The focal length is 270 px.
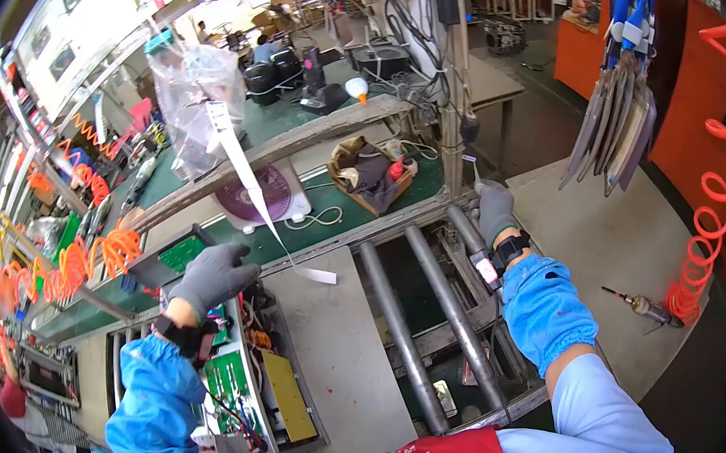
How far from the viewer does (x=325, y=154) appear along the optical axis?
1138 millimetres

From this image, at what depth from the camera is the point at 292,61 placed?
1.965 ft

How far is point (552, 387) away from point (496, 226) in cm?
25.9

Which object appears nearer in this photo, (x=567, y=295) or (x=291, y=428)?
(x=567, y=295)

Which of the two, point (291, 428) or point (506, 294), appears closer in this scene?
point (506, 294)

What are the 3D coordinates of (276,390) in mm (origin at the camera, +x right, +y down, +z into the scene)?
(-185, 352, 490)

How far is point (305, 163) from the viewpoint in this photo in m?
1.202

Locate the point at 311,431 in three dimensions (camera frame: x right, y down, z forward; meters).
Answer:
(-0.123, 0.479, 0.497)

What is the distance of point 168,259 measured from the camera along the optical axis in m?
0.497

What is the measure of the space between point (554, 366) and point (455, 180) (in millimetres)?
610

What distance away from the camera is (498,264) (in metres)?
0.389

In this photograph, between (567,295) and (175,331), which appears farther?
(567,295)

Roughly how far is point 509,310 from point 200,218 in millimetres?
1210

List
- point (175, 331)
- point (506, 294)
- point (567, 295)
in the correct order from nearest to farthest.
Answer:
point (175, 331) → point (567, 295) → point (506, 294)

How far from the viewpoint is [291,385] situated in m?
0.563

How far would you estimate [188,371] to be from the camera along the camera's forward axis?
0.721ft

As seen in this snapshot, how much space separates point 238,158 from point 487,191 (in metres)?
0.435

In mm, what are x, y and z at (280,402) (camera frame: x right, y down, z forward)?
(-173, 369, 465)

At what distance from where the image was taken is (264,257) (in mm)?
873

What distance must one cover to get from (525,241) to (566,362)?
0.203 metres

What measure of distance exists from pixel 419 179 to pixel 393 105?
393 millimetres

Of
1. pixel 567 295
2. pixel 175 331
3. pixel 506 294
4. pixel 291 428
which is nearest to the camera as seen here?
pixel 175 331

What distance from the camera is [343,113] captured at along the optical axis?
541 mm
